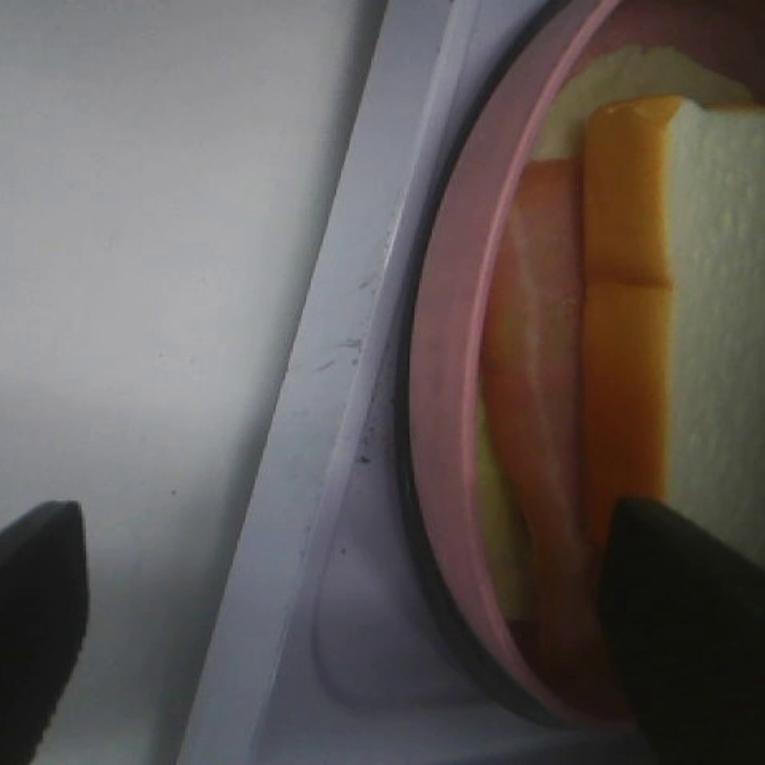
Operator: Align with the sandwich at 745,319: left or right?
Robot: Right
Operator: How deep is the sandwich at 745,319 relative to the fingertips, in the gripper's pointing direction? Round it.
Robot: 9 centimeters
